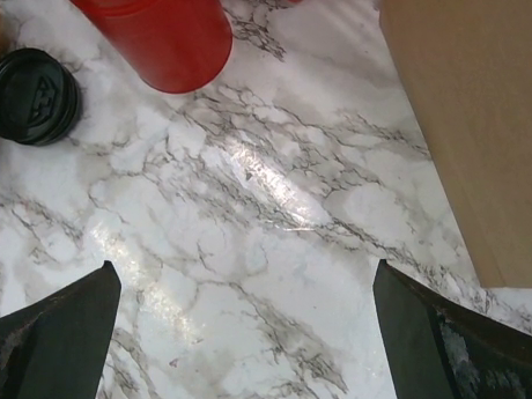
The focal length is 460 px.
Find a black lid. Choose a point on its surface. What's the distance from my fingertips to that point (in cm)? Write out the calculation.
Where the fingertips would meet: pixel (244, 280), depth ≈ 14.9 cm
Black lid: pixel (30, 93), depth ≈ 44.8 cm
Forward = object depth - fingertip depth = 44.8 - 14.9 = 29.9 cm
Right of the fingertips ≈ -22.6 cm
Down from the fingertips ≈ -14.6 cm
Straight-line distance = sqrt(forward^2 + right^2 + down^2) = sqrt(29.9^2 + (-22.6)^2 + (-14.6)^2) = 40.2 cm
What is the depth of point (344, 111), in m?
0.422
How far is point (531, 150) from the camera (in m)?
0.218
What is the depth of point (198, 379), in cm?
40.5
